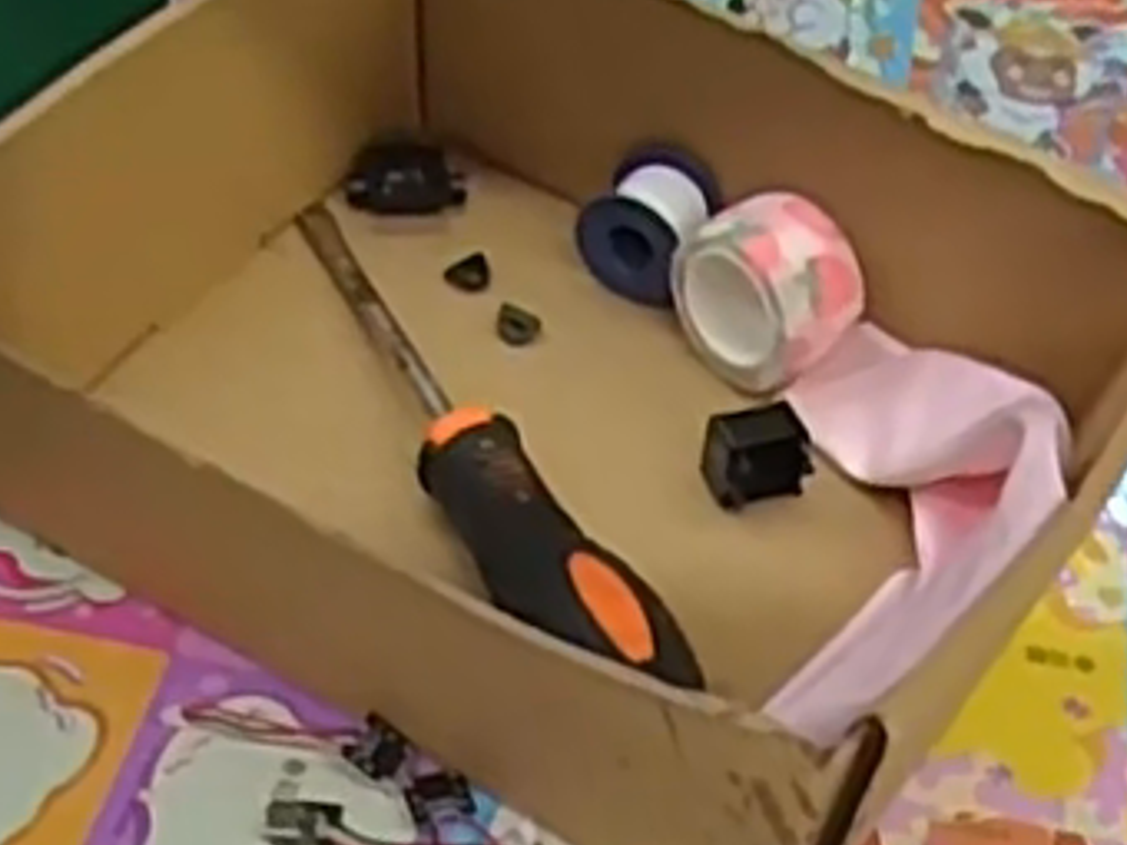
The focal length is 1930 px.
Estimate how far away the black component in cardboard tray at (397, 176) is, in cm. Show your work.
Edge pixels: (342, 185), (465, 185)
Real size: about 3.1 cm
Size in the image = 465 - 342 = 123 px
Distance from the camera = focal length * real size / size in the image = 1930 * 3.1 / 123 = 48.6 cm
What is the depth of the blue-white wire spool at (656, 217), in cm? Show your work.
Edge pixels: (678, 147), (608, 290)
Real size: about 3.9 cm
Size in the image = sqrt((678 - 608)^2 + (290 - 147)^2) = 159 px
Distance from the camera = focal length * real size / size in the image = 1930 * 3.9 / 159 = 47.3 cm
